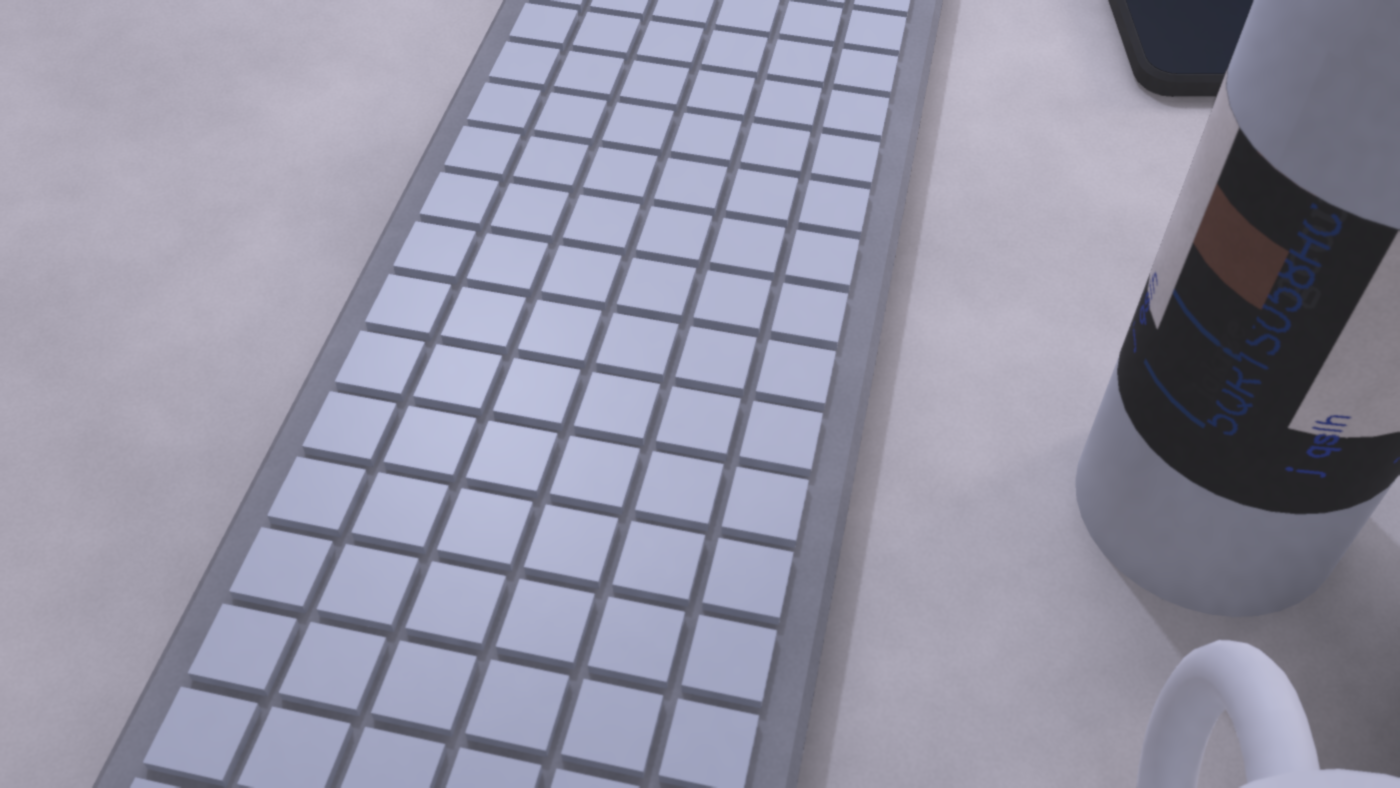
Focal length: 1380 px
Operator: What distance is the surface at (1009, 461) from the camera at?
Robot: 326 mm
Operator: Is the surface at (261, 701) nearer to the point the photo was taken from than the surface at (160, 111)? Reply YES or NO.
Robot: YES
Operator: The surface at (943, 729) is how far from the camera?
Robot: 283 mm
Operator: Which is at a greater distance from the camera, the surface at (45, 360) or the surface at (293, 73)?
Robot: The surface at (293, 73)
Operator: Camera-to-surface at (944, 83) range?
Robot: 414 mm
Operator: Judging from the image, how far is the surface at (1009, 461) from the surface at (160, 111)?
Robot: 262 mm
